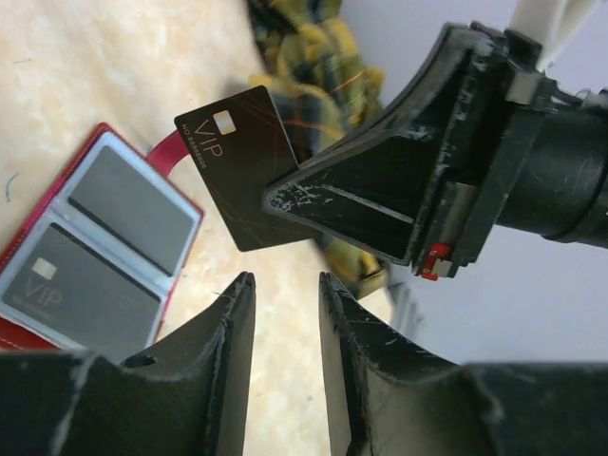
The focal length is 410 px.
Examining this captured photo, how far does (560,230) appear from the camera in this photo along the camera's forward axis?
0.177 meters

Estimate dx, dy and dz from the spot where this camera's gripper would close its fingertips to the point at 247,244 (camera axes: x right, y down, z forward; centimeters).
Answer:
(-2.6, -1.0, 8.8)

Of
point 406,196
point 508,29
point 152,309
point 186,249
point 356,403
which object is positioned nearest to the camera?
point 356,403

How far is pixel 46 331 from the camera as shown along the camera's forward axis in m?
0.201

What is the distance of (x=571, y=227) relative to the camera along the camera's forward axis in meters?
0.173

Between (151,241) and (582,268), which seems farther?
(582,268)

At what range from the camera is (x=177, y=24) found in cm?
39.5

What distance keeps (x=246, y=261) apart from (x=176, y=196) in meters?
0.098

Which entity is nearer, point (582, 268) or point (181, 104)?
point (181, 104)

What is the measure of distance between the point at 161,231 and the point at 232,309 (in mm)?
201

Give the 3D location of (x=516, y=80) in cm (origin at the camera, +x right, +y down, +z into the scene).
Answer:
(6.7, -4.7, 13.1)

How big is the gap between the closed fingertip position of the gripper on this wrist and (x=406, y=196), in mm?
75

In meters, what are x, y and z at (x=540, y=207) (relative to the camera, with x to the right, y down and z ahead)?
(0.095, -0.008, 0.169)

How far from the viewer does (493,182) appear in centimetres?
15.6

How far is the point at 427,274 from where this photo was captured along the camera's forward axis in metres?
0.186

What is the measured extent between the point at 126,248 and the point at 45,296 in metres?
0.061

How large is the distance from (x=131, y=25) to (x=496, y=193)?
1.069 feet

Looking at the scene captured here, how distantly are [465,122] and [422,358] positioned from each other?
0.110m

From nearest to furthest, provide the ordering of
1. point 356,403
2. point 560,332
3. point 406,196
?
point 356,403 < point 406,196 < point 560,332

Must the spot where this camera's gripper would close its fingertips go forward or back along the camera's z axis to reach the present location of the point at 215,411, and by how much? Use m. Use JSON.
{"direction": "back", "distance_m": 0.084}

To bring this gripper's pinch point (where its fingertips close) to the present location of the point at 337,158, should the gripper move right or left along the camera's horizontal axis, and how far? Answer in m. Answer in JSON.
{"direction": "right", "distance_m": 0.022}

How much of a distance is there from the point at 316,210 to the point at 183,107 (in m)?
0.219

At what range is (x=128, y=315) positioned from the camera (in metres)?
0.246

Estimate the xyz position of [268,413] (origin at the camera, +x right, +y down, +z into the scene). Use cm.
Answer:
(-3.0, 15.4, 33.8)

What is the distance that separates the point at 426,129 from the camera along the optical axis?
0.165 m

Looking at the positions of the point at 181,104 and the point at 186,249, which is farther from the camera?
the point at 181,104

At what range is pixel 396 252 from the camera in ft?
0.644
